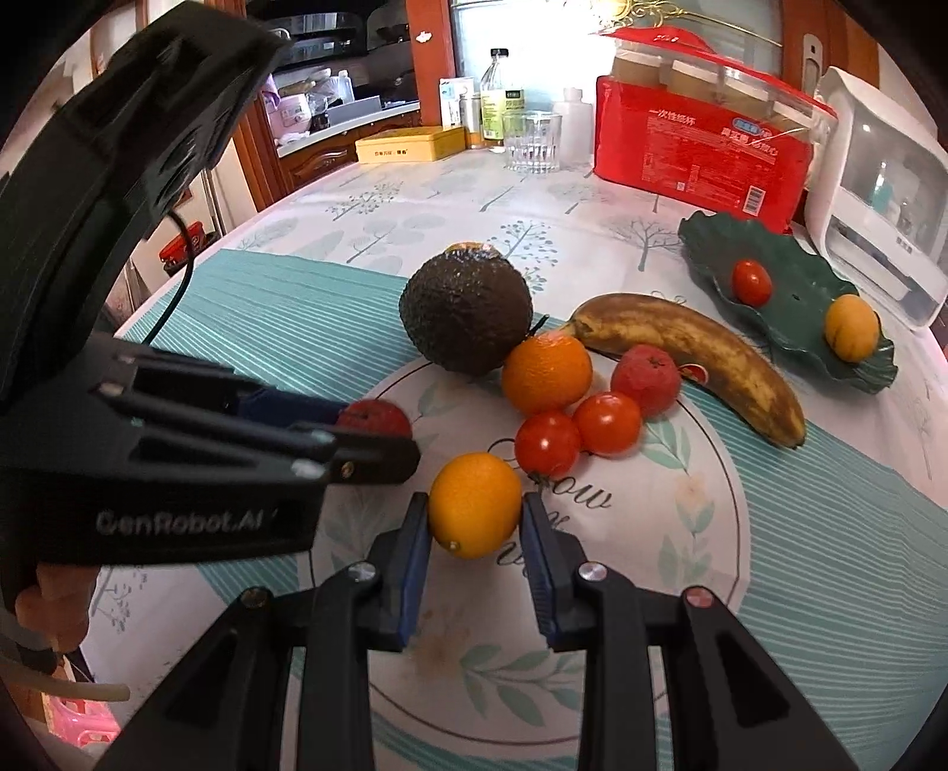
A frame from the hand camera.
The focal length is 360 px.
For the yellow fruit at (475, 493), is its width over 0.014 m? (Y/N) Y
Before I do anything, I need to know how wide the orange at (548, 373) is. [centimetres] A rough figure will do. 4 cm
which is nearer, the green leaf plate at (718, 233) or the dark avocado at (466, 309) the dark avocado
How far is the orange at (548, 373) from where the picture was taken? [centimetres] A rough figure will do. 15 cm
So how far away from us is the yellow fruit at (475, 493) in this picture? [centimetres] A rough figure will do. 11 cm
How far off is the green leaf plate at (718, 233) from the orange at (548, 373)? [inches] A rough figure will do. 11 in
